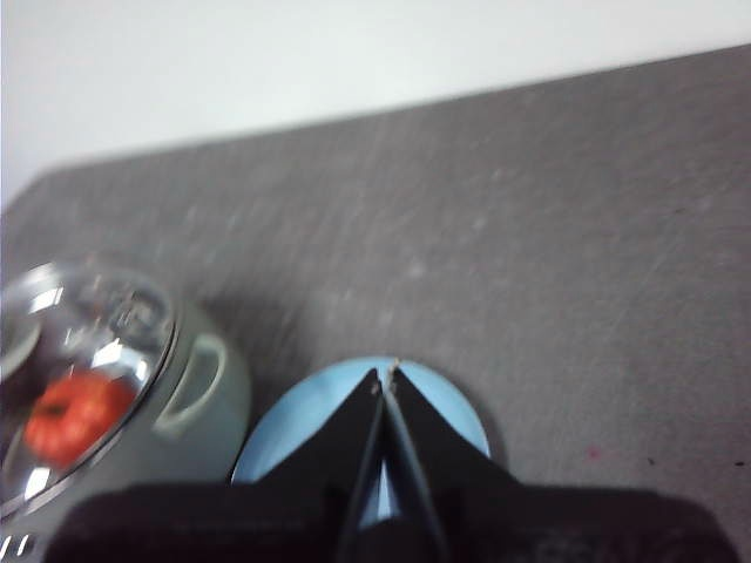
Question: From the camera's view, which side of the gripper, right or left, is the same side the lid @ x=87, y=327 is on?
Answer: Left

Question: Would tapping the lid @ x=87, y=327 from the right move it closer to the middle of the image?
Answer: No

